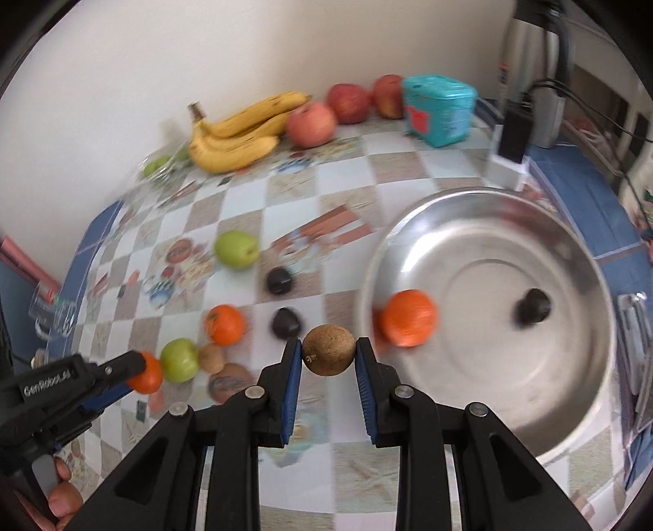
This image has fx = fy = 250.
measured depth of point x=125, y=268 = 32.1 centimetres
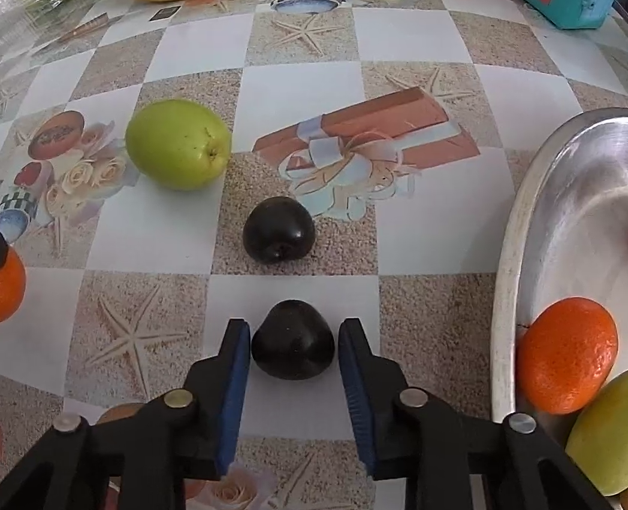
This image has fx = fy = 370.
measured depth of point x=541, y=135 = 15.6 centimetres
